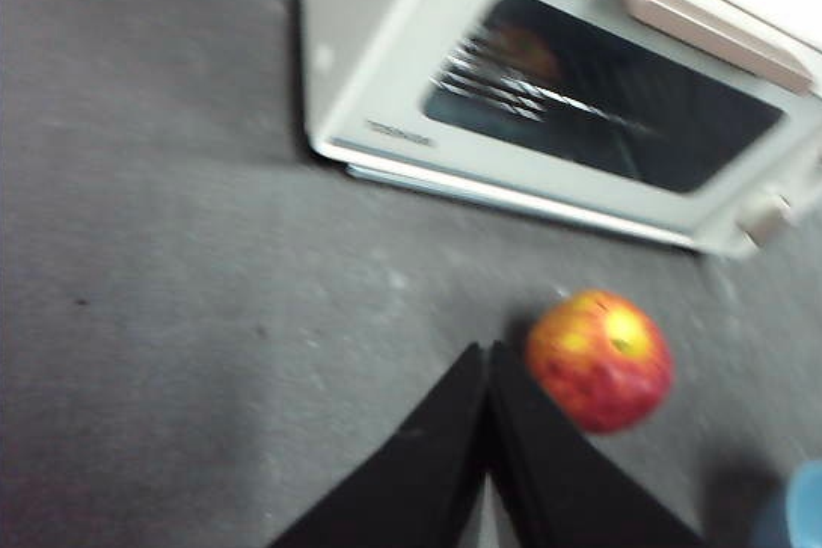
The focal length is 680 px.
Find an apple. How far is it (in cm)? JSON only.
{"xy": [598, 358], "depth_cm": 34.6}
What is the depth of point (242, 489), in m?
0.27
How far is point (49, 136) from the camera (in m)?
0.32
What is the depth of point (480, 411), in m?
0.10
